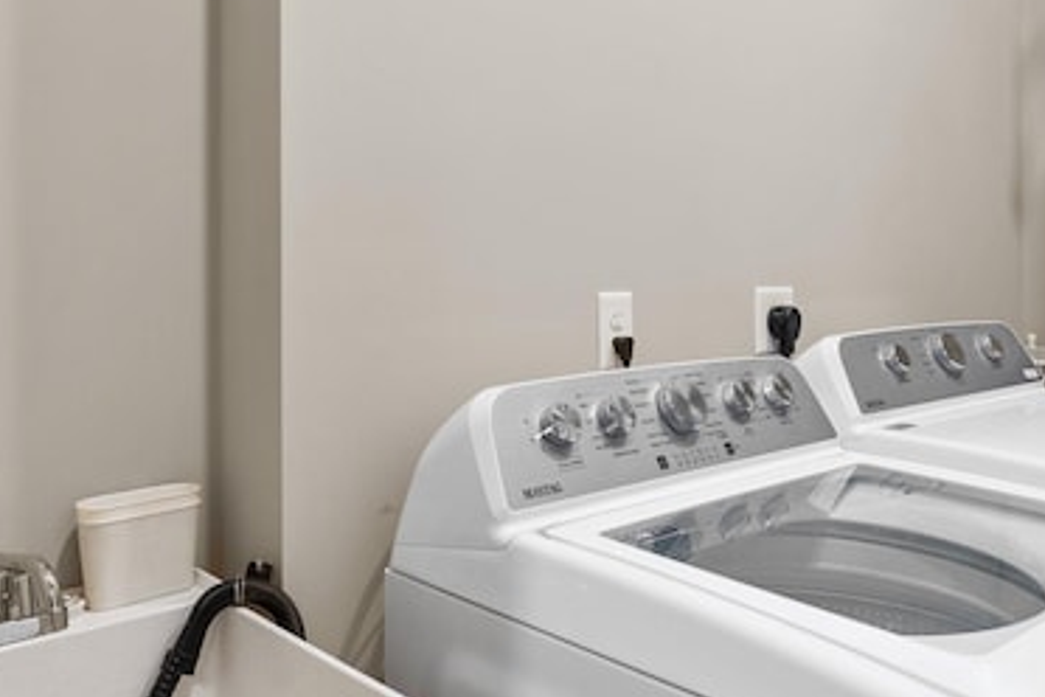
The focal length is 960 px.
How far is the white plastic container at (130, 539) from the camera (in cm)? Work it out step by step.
Edge pixels: (139, 487), (139, 603)
Physical size ≈ 13.6 cm
Size in the image = 603 − 487 = 116 px
Depth = focal length × physical size ÷ size in the image = 960 × 13.6 ÷ 116 = 112.6 cm
